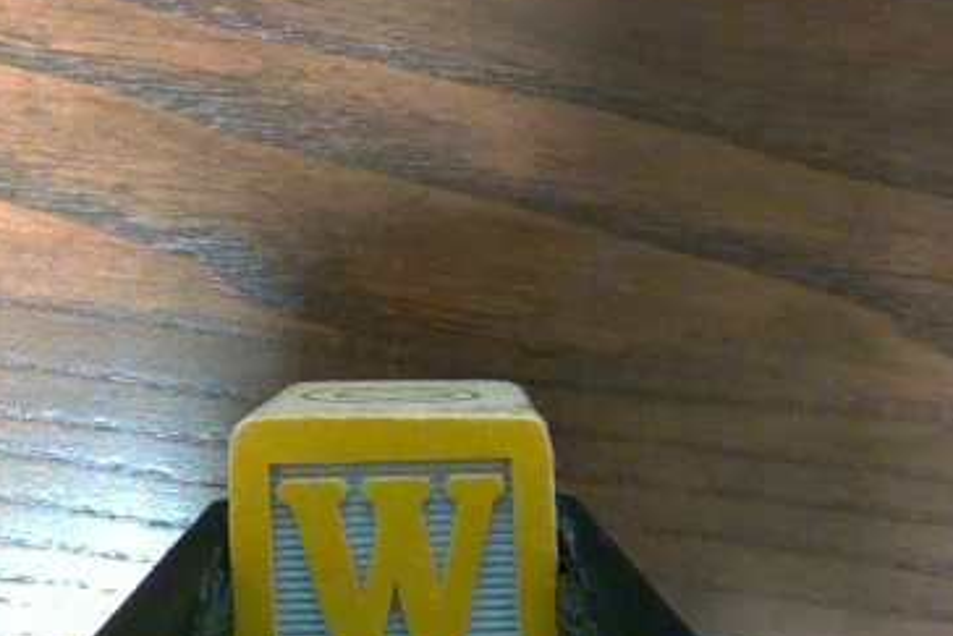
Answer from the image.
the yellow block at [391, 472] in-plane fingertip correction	0.1 centimeters right, then 2.2 centimeters up
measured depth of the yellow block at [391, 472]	7.6 centimeters
